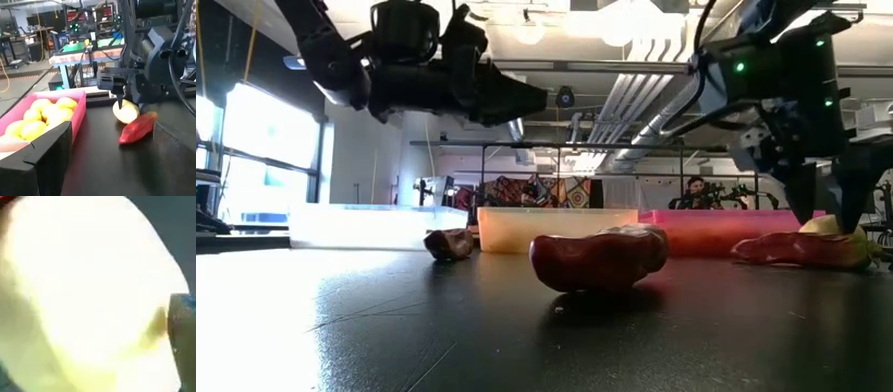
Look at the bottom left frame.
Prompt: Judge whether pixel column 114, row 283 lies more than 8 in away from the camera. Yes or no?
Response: No

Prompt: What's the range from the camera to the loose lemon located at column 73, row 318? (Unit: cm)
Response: Roughly 10.8 cm from the viewpoint.

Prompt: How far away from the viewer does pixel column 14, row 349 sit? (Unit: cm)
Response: Somewhere near 11.2 cm.

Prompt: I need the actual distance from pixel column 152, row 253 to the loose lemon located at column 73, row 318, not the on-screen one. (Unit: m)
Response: I get 0.029 m.

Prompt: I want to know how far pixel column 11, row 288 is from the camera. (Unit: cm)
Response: That's 10.6 cm.

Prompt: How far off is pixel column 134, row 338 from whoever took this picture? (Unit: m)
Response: Somewhere near 0.114 m.

